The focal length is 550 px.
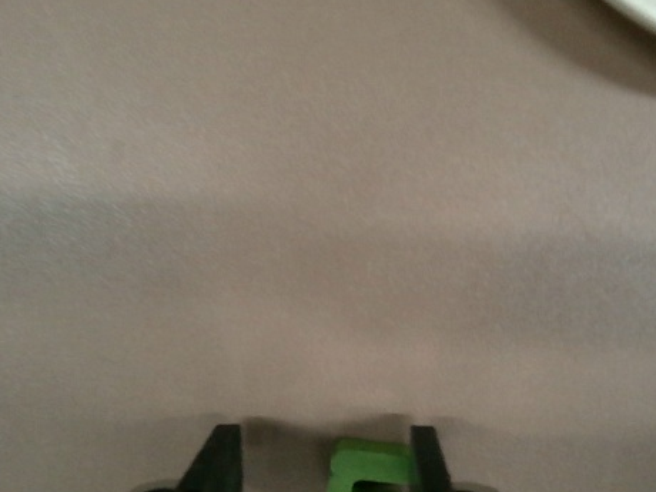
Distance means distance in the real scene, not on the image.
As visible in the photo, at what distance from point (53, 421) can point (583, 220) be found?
164 mm

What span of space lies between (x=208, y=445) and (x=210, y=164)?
77 millimetres

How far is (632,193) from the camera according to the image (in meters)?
0.154

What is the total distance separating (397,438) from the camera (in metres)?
0.158

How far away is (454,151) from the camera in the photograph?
6.14 inches

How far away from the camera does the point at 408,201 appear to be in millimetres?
157

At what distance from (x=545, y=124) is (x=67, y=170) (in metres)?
0.136

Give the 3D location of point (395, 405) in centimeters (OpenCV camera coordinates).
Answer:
(2.0, 4.6, 15.8)

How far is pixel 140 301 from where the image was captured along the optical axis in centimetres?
16.1

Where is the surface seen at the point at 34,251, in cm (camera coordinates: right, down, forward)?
(-8.4, 0.2, 16.2)

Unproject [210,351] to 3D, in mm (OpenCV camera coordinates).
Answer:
(-34, 30, 160)

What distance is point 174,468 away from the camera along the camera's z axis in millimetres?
161

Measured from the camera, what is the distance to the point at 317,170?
0.158m

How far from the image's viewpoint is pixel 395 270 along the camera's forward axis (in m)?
0.157

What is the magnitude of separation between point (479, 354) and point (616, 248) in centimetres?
5.0

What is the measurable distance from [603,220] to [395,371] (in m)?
0.074

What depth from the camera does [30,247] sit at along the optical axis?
6.38 inches

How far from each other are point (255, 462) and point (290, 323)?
42mm
